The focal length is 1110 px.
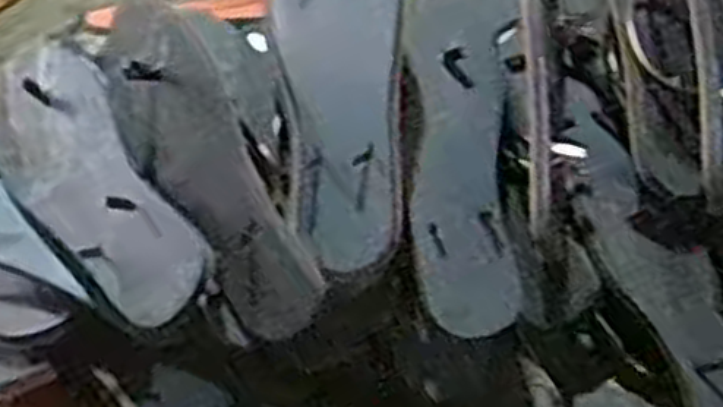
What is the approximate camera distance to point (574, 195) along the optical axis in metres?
0.797

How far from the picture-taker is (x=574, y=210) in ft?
2.613

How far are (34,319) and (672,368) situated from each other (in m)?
0.463

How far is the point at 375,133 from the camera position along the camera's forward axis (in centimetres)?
72.4

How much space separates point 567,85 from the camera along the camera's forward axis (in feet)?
2.879

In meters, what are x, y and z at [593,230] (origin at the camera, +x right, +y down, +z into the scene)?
(0.169, 0.019, 0.795)

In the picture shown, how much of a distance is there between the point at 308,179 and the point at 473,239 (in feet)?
0.429

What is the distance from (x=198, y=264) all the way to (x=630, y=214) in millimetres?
307

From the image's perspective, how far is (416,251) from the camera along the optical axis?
76.5 centimetres

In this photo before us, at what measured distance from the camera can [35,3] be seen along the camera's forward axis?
4.182ft

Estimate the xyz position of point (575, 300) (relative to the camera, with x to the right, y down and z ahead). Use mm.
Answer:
(157, 71, 802)

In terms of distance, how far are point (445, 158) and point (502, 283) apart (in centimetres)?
10.0

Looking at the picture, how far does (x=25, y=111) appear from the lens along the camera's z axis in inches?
32.73

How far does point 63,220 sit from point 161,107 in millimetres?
114

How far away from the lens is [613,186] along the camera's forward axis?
793mm

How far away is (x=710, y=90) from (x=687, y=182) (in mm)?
67

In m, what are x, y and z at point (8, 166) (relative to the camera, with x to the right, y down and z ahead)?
(-0.250, -0.026, 0.834)

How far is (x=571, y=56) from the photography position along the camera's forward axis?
86.9 cm
